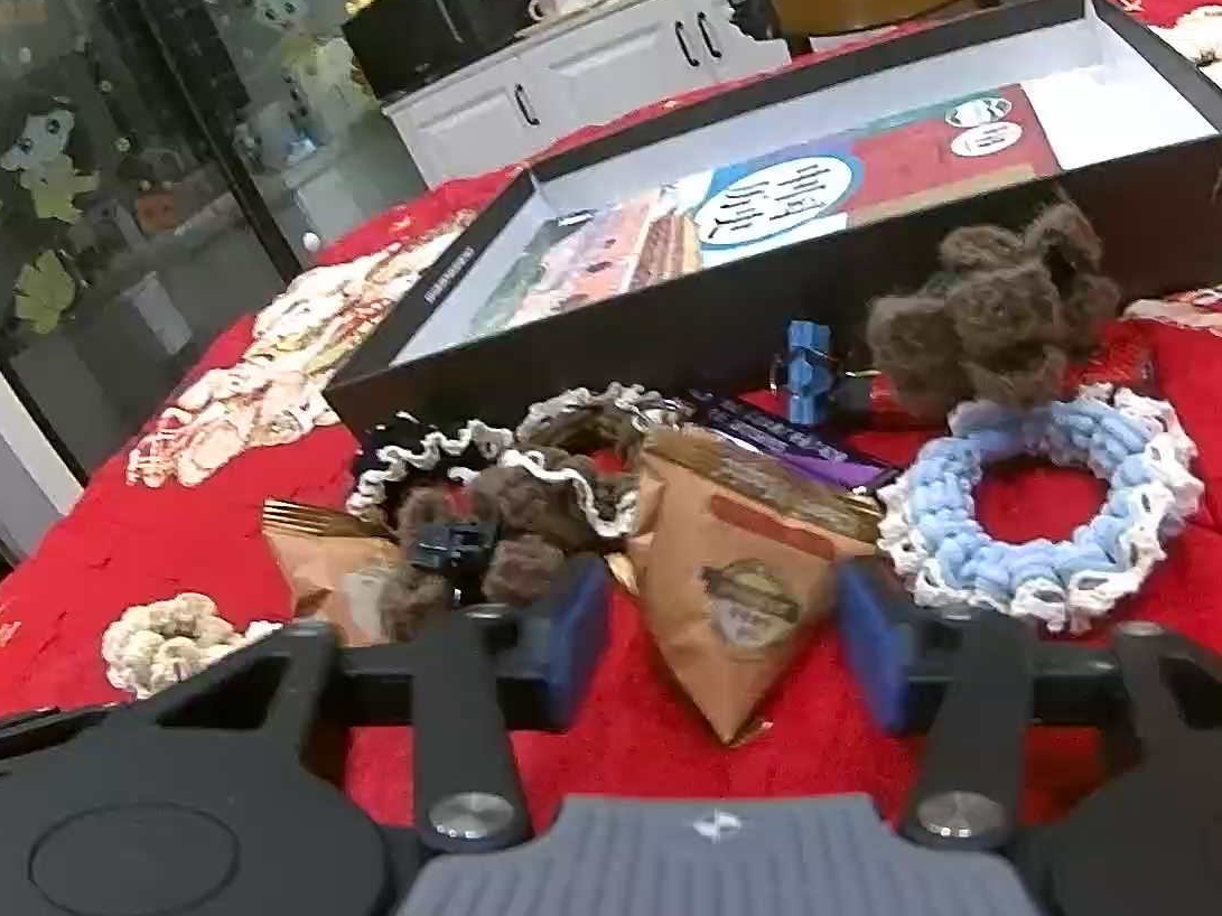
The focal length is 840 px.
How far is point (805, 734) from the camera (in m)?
0.140
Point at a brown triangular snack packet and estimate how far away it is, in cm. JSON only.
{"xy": [740, 559], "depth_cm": 13.7}
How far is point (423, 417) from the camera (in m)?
0.279
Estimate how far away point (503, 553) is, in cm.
18.2
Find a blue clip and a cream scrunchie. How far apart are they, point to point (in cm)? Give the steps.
Blue clip: at (809, 356), depth ≈ 20.9 cm
Cream scrunchie: at (168, 635), depth ≈ 17.8 cm
Difference across the image ≈ 18.3 cm
Depth difference = 20.9 − 17.8 = 3.1 cm
Straight-line distance = √(difference across the image² + depth difference²) = √(18.3² + 3.1²) = 18.6 cm
